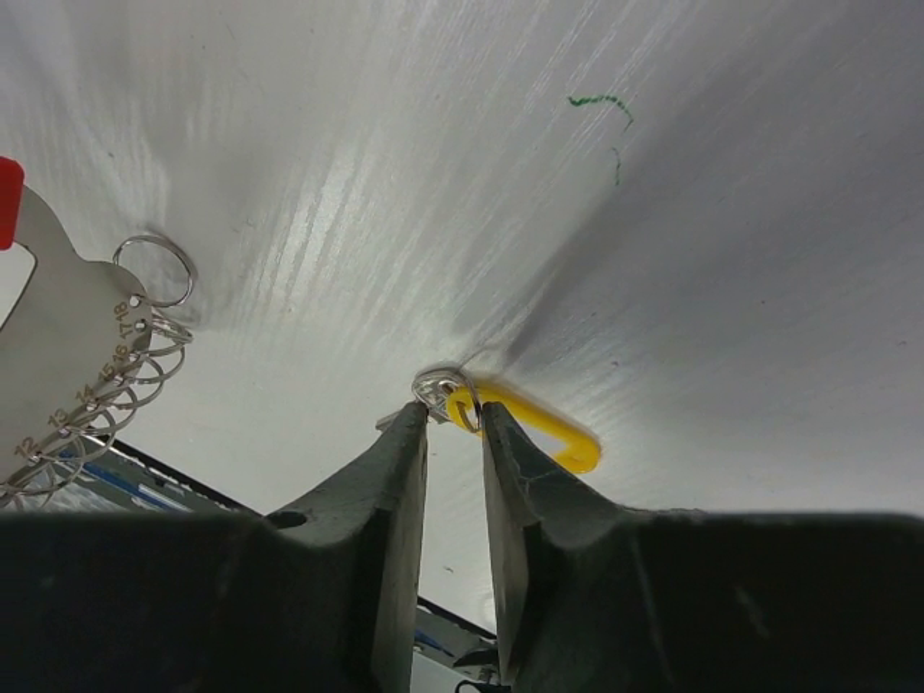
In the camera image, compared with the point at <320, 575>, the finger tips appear higher.
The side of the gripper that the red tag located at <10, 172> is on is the left.
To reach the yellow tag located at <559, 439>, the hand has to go right.
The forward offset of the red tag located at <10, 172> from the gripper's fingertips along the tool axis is 2.2 centimeters.
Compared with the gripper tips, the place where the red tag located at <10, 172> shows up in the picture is higher.
